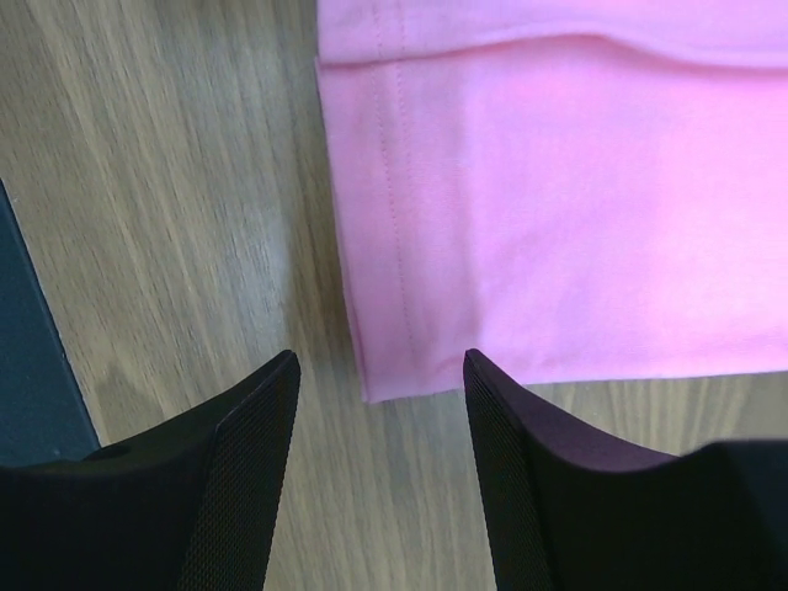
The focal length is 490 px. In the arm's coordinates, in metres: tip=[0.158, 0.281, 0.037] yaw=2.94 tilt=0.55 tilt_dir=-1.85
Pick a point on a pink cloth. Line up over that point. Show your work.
Pink cloth: at (559, 171)
Going straight down, the gripper lands at: (378, 343)
Gap right in the image ≈ 0.057 m
Gap up in the image ≈ 0.055 m
Image right, in the arm's axes = (cos(yaw), sin(yaw)) = (cos(2.94), sin(2.94)) = (-0.980, 0.200)
Image up, in the arm's axes = (-sin(yaw), cos(yaw)) = (-0.200, -0.980)
Move = gap right * image right + gap up * image up = 0.057 * (-0.980, 0.200) + 0.055 * (-0.200, -0.980) = (-0.067, -0.042) m
Goal = tip + move = (0.158, 0.281) + (-0.067, -0.042) = (0.091, 0.239) m
Length of the move = sqrt((-0.067)^2 + (-0.042)^2) = 0.079 m
Lined up before the move (within 0.02 m)? 0.079 >= 0.02, so no
